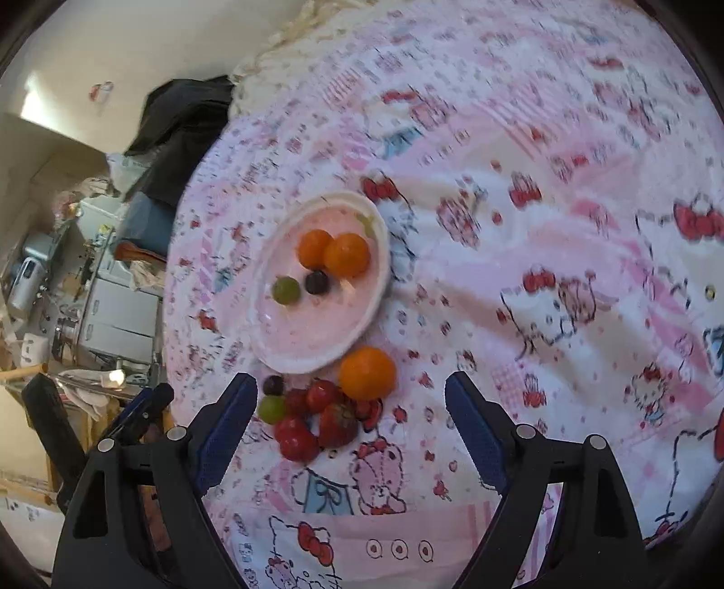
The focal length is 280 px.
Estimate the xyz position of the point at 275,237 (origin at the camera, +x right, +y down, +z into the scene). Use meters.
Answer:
(-0.095, -0.081, 0.339)

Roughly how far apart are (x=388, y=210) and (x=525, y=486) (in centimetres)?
24.9

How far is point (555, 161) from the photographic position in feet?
0.498

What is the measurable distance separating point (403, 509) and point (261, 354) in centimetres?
20.6

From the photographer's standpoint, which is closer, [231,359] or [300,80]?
[231,359]

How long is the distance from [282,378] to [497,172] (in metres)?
0.286

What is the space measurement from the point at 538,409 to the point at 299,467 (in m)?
0.197

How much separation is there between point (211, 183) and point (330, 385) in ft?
1.779

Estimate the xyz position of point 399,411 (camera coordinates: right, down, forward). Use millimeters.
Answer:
(36, 82, 195)

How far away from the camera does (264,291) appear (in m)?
0.336

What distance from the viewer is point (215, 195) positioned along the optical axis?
1.682ft

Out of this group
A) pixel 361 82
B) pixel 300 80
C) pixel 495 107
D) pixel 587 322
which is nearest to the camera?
pixel 587 322

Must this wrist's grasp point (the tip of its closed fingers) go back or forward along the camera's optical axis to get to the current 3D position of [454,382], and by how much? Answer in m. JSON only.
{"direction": "back", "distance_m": 0.028}

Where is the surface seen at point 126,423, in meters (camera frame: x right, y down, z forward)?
(-0.165, 0.090, 0.141)

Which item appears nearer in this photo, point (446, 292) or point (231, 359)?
point (446, 292)

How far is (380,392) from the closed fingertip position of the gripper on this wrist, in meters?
0.075

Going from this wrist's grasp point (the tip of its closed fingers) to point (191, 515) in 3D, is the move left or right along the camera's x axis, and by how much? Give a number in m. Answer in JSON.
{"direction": "left", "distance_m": 0.037}

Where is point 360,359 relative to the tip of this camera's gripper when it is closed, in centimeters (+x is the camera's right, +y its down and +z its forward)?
(0.6, 0.6, 7.4)

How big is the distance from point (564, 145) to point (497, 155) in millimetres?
63

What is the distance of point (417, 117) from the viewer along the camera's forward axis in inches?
10.01

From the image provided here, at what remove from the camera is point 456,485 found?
0.461 ft

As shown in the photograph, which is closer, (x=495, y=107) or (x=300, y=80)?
(x=495, y=107)

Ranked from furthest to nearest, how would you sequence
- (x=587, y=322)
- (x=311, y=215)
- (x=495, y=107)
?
(x=311, y=215) → (x=495, y=107) → (x=587, y=322)

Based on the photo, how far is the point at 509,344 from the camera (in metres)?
0.156

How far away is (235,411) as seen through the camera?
0.299 feet

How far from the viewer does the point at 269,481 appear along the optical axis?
224mm

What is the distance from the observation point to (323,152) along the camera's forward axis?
35.4 cm
